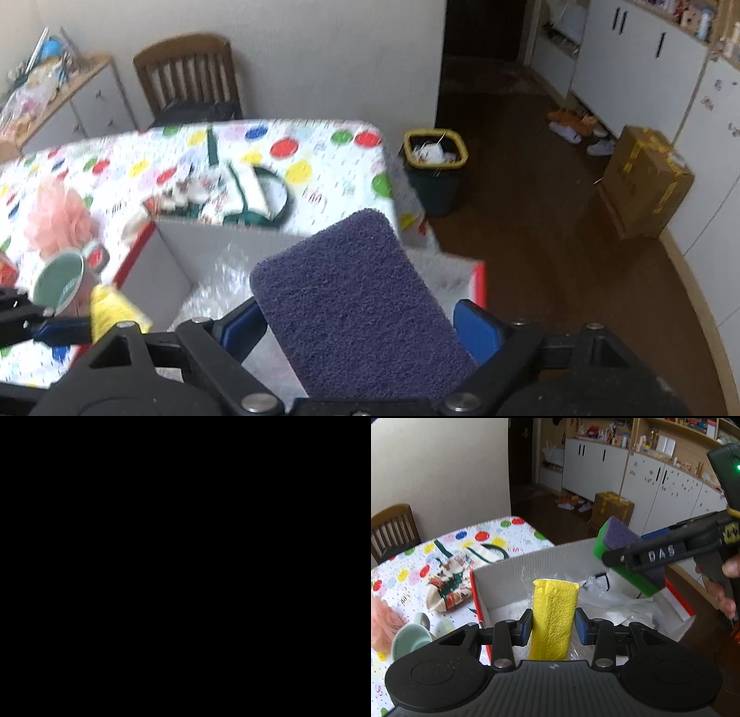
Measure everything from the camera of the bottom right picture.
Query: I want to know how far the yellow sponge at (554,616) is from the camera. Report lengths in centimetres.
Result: 13 cm
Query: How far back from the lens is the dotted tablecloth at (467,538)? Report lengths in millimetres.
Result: 436 mm
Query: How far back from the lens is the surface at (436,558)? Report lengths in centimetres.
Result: 37 cm
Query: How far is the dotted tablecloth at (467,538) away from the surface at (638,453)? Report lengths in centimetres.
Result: 168 cm
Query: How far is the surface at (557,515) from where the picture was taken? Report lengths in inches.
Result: 80 in
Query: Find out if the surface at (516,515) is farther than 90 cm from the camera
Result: yes
